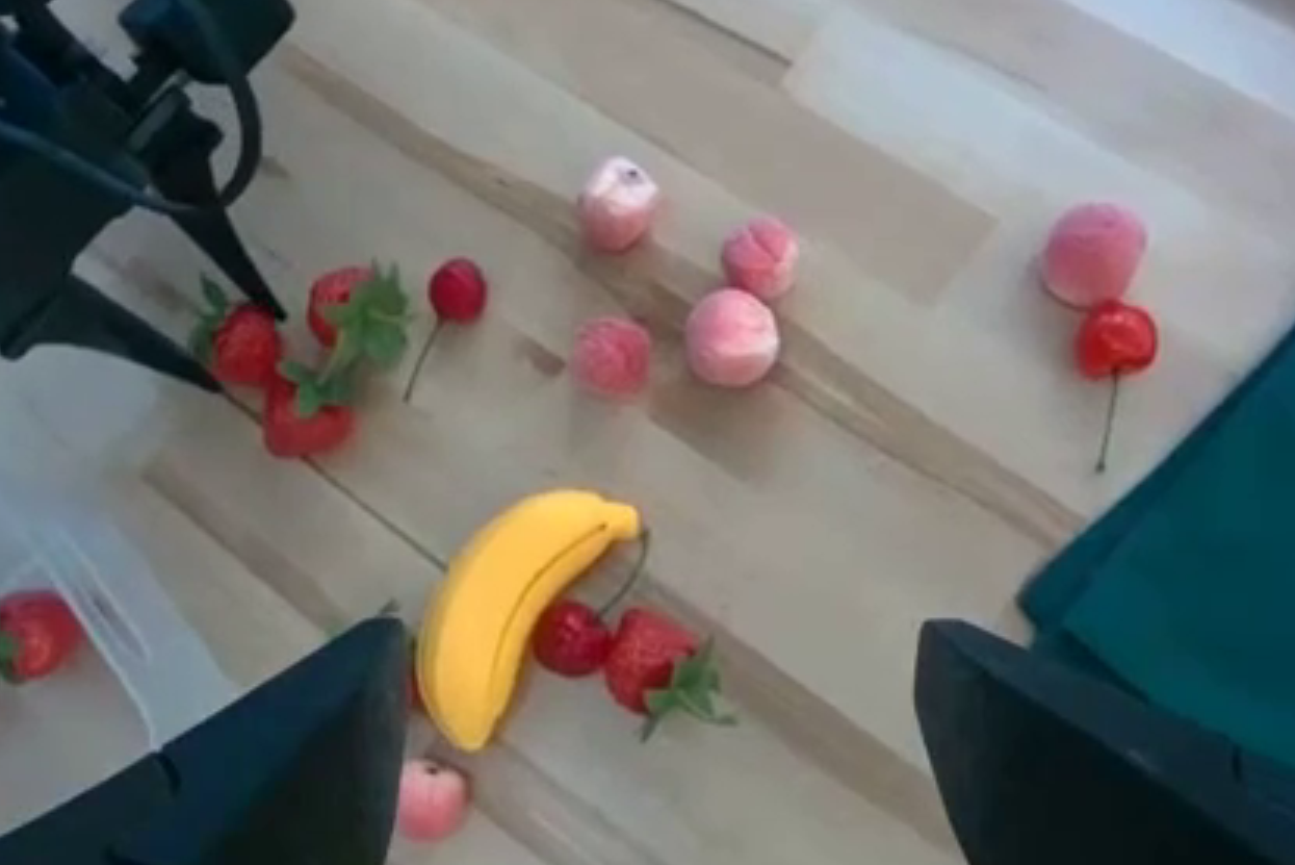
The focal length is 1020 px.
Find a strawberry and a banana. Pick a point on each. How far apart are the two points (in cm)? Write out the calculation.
Strawberry: at (575, 638), depth ~ 33.3 cm
Banana: at (532, 551), depth ~ 33.1 cm
Difference across the image ~ 3.2 cm
Depth difference = 33.3 - 33.1 = 0.2 cm
Distance = sqrt(difference across the image**2 + depth difference**2) = sqrt(3.2**2 + 0.2**2) = 3.2 cm
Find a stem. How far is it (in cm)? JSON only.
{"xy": [622, 588], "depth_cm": 35.4}
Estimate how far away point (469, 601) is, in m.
0.33
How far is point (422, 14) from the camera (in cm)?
41.6
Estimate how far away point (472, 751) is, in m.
0.35
